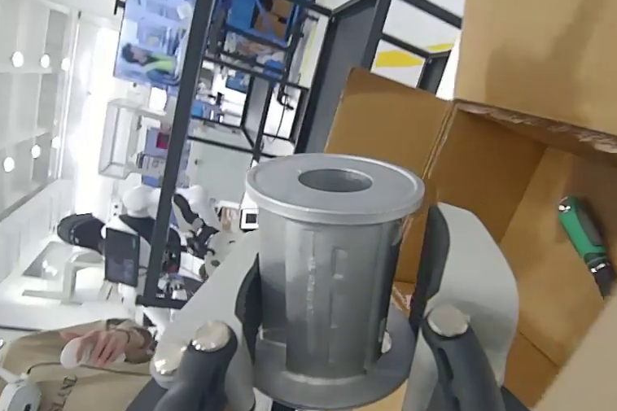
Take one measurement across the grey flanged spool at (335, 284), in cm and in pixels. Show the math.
Real size ~ 7.4 cm
Edge pixels: (335, 155), (335, 408)
Size in the image = 408 - 155 = 253 px
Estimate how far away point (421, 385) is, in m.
0.090
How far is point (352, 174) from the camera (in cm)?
11.9
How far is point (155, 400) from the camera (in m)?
0.082
